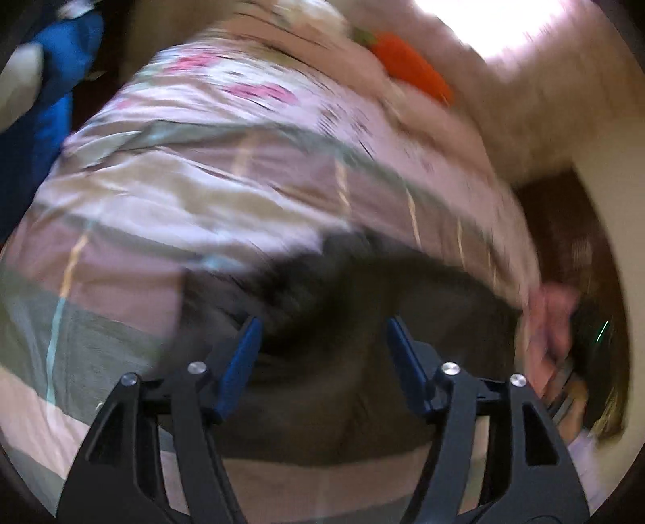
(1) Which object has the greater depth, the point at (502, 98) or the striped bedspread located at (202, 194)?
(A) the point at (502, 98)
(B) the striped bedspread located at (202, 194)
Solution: (A)
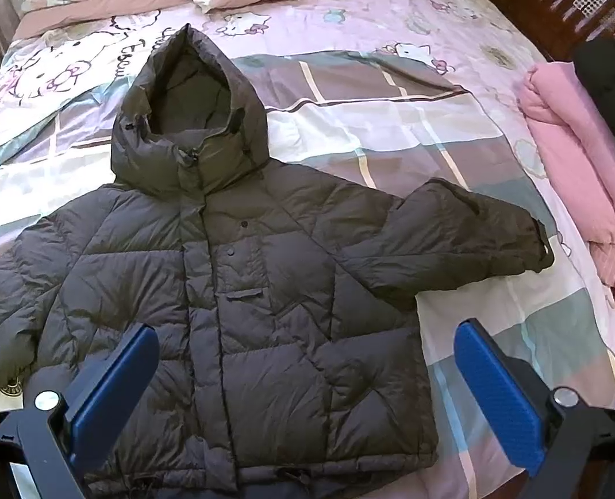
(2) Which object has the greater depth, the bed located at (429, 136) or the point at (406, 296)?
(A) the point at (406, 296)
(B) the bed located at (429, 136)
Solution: (B)
